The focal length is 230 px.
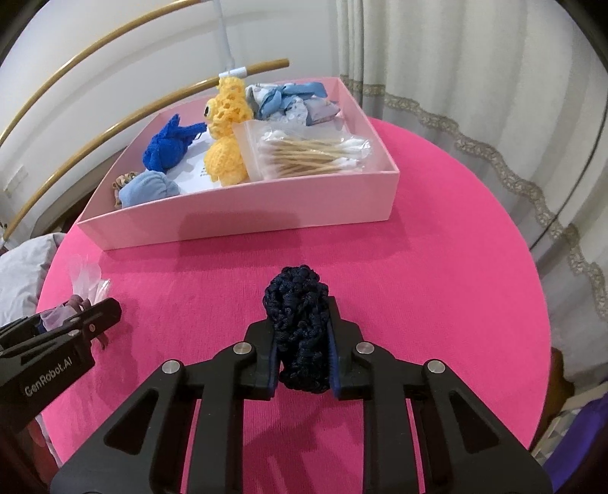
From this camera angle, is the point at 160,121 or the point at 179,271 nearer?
the point at 179,271

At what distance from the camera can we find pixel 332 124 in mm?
233

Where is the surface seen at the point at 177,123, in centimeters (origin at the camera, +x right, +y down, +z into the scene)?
(-12.8, -13.3, 20.0)

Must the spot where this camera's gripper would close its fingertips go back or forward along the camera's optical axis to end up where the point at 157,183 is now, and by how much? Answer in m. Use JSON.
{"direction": "forward", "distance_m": 0.039}

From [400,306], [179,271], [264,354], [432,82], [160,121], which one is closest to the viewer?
[264,354]

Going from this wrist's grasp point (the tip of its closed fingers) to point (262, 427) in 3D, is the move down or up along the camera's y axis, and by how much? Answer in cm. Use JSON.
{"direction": "down", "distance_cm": 5.3}

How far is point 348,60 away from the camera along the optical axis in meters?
0.95

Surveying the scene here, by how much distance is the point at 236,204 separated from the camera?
0.436 feet

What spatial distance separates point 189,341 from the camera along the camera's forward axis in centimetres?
12.0

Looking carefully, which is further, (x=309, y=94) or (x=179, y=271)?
(x=309, y=94)

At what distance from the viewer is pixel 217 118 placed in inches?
6.18

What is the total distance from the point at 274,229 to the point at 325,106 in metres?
0.13

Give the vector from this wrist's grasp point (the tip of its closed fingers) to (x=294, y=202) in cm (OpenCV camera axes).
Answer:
(-0.3, -6.3, 0.5)

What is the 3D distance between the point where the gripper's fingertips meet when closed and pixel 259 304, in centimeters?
2.4

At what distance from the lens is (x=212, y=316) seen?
128 mm

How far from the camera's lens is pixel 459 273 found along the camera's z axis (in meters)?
0.13

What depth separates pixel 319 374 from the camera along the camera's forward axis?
0.276 ft

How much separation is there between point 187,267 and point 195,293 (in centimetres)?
2.1

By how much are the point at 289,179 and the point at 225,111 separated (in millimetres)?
95

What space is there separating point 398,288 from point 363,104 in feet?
4.04

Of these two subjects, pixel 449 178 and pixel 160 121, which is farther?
pixel 160 121

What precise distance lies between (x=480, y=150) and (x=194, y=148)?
0.92 m

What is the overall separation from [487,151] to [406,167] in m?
0.78

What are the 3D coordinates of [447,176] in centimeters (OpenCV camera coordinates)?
(14.1, -6.8, 18.2)

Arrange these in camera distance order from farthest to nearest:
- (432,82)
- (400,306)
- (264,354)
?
(432,82) → (400,306) → (264,354)

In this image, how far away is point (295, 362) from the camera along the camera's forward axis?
8.4 cm

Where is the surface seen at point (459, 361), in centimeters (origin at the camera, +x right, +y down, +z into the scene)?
(9.1, 6.4, 9.8)
